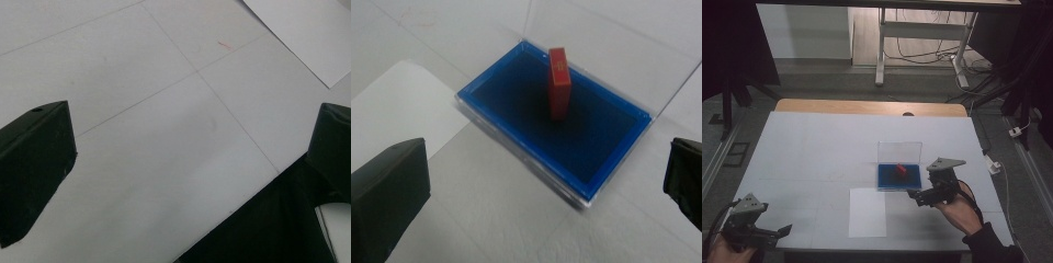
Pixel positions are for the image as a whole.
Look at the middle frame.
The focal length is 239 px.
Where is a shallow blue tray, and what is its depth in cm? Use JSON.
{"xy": [511, 126], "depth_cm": 18.1}
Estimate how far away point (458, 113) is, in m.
0.21
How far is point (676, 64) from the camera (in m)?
0.22
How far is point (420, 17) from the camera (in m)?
0.28
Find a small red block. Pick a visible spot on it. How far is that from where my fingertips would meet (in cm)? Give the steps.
Where the fingertips would meet: pixel (542, 145), depth ≈ 11.2 cm
Small red block: pixel (558, 82), depth ≈ 14.5 cm
Forward = object depth - fingertip depth = 14.5 - 11.2 = 3.3 cm
Right of the fingertips ≈ 1.2 cm
Down from the fingertips ≈ -3.6 cm
Straight-line distance = √(forward² + right² + down²) = √(3.3² + 1.2² + (-3.6)²) = 5.0 cm
